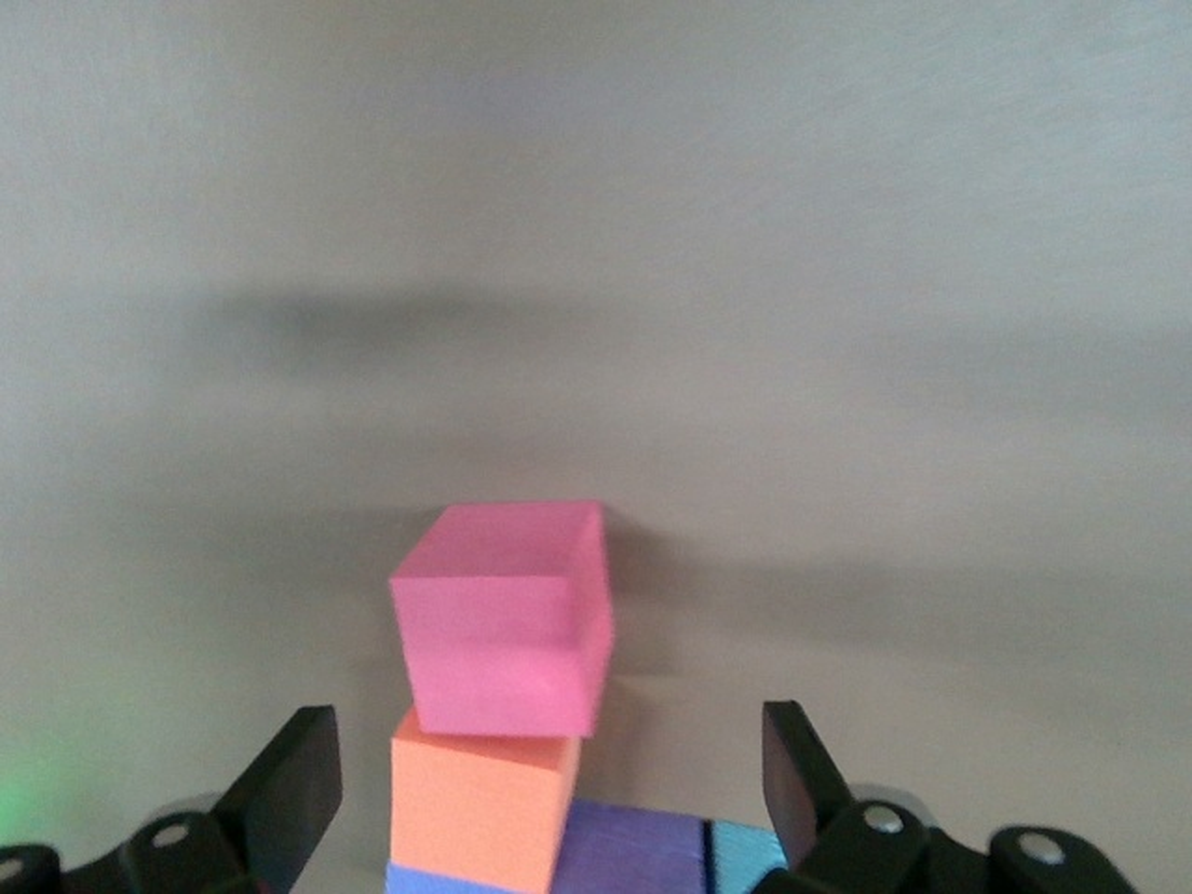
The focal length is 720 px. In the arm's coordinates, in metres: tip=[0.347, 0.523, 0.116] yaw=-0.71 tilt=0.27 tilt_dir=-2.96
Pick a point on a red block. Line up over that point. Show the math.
Red block: at (501, 624)
Where the gripper would land: (622, 507)
Offset right in the image ~ -0.029 m
Offset up in the image ~ -0.013 m
Image right, in the arm's axes = (cos(yaw), sin(yaw)) = (cos(-0.71), sin(-0.71)) = (0.758, -0.652)
Image up, in the arm's axes = (-sin(yaw), cos(yaw)) = (0.652, 0.758)
Move = offset right * image right + offset up * image up = -0.029 * (0.758, -0.652) + (-0.013) * (0.652, 0.758) = (-0.030, 0.009) m
Goal = tip + move = (0.347, 0.523) + (-0.030, 0.009) = (0.317, 0.532) m
Distance to move = sqrt((-0.030)**2 + 0.009**2) = 0.031 m
Lined up to begin with (within 0.02 m)? 0.031 >= 0.02, so no
